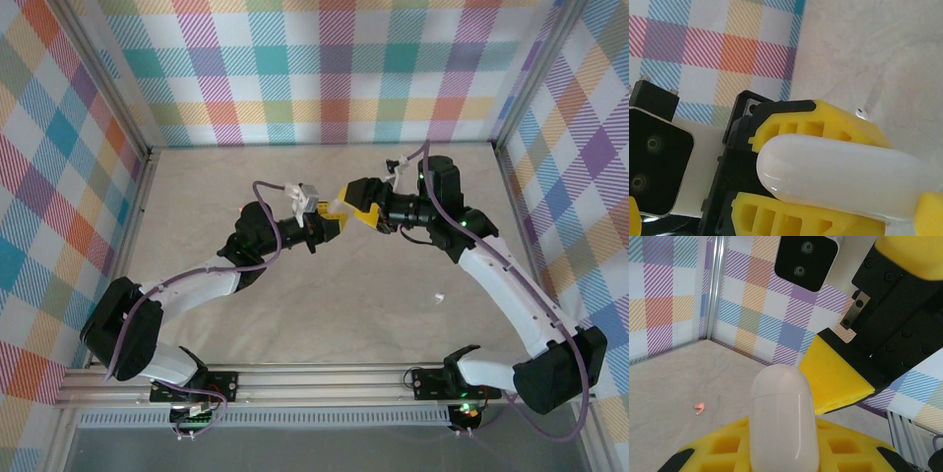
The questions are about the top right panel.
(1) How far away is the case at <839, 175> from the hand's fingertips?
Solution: Approx. 22 millimeters.
